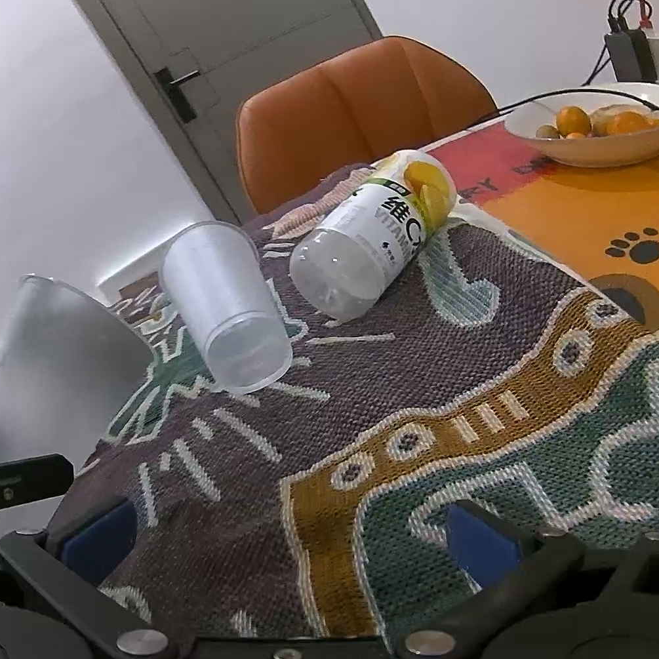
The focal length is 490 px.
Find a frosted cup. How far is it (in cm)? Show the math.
Location: (216, 287)
Endpoints: (187, 329), (266, 284)
Size in pixels = √((266 − 187)² + (329 − 284)²) = 91 px
Actual size ≈ 5.9 cm
Distance = focal length × actual size ÷ size in pixels = 490 × 5.9 ÷ 91 = 31.8 cm
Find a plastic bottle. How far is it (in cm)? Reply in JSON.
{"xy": [373, 234], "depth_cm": 28.3}
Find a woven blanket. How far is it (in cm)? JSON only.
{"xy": [494, 381], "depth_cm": 21.5}
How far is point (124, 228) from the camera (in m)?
1.68
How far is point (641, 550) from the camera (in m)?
0.07
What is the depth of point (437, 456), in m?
0.19
